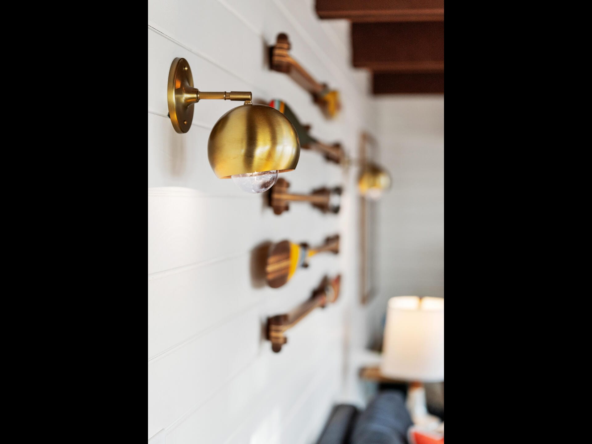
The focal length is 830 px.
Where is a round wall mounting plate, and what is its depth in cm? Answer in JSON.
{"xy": [180, 95], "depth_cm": 144.9}
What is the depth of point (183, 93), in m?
1.46
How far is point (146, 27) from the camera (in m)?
1.37
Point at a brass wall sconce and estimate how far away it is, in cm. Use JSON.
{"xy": [236, 133], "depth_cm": 139.5}
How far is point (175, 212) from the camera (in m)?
1.48
